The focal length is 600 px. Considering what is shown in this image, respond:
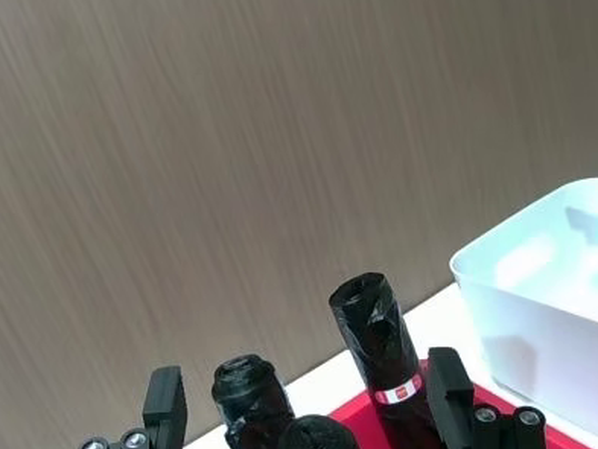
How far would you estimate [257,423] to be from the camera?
14.21 inches

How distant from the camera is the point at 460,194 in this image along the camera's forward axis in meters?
0.68

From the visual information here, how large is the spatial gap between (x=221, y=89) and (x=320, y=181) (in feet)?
0.45

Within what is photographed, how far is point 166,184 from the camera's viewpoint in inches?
20.71

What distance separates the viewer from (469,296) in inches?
19.20

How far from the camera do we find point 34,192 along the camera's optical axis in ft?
1.56

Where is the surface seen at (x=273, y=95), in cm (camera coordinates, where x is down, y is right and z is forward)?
(-12.1, -2.4, 55.6)

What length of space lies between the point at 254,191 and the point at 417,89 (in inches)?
8.26

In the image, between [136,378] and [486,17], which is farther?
[486,17]

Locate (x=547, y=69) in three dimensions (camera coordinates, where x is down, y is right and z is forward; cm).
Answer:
(-18.4, 29.4, 70.5)

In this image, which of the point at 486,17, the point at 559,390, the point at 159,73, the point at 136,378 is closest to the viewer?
the point at 559,390

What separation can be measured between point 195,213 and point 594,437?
0.36 meters

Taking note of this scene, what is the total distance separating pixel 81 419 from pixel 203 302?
14.4 cm

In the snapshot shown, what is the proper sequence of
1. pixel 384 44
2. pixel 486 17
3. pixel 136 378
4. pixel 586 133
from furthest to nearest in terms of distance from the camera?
pixel 586 133
pixel 486 17
pixel 384 44
pixel 136 378

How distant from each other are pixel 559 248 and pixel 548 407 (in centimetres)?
16.3

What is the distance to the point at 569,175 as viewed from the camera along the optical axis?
0.76 m

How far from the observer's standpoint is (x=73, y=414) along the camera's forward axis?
52.4cm

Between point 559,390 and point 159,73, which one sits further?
point 159,73

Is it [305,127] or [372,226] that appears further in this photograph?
[372,226]

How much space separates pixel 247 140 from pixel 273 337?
19.7cm

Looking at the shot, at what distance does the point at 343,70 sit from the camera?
0.58 metres

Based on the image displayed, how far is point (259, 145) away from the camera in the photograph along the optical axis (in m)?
0.56

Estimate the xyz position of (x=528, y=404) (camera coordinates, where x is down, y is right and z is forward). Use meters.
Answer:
(0.143, 0.184, 0.495)
